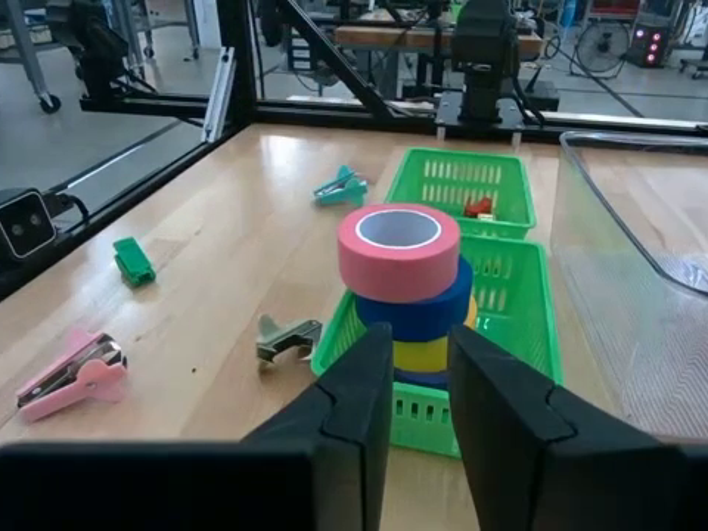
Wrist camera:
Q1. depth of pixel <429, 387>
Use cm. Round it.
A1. 24

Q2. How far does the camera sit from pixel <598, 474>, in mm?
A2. 48

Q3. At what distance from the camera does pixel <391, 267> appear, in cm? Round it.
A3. 21

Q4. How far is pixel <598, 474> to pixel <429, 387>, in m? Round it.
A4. 0.19

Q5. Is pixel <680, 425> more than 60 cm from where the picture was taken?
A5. nope

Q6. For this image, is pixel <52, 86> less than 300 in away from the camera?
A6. yep

